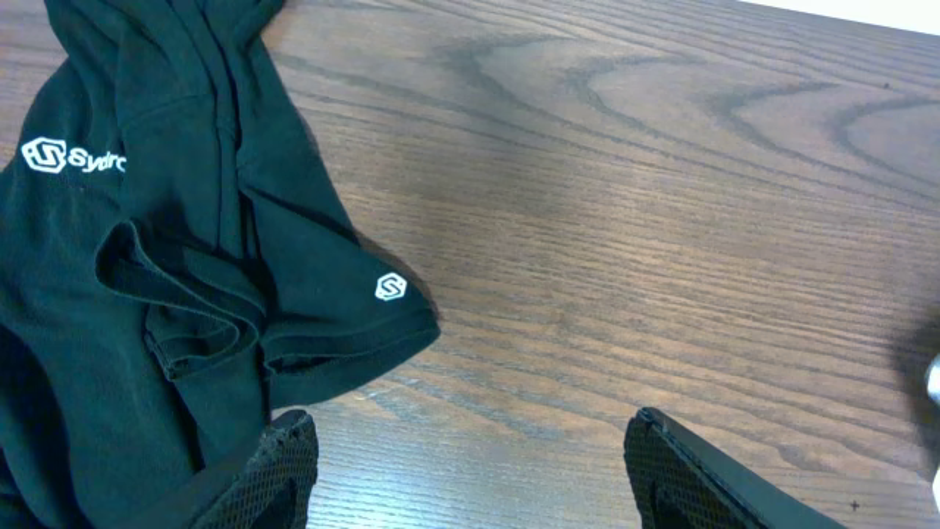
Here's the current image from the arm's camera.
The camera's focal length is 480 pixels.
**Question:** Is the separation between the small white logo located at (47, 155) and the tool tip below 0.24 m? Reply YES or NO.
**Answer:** NO

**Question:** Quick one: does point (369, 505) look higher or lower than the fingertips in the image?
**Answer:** In the image, point (369, 505) appears lower than the fingertips.

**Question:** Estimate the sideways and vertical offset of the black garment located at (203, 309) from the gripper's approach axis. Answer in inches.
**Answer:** Aligning the claw with the black garment located at (203, 309) in the gripper frame takes 5.6 in to the left and 2.4 in down.

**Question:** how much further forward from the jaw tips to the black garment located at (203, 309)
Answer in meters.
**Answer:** The black garment located at (203, 309) is 0.145 m ahead.

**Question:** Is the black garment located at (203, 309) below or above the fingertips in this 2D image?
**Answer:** The black garment located at (203, 309) appears above the fingertips in the 2D image.

